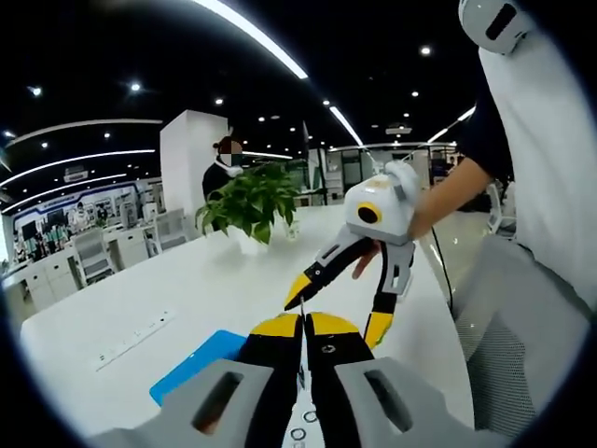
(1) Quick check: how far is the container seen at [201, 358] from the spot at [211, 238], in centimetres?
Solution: 94.7 centimetres
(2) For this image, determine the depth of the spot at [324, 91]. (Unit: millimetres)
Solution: 3180 millimetres
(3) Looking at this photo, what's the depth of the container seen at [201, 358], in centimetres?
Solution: 20.6 centimetres
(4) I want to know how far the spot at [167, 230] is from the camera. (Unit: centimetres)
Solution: 214.4 centimetres
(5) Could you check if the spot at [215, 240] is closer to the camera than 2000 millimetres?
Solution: yep
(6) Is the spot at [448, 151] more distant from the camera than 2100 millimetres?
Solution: yep
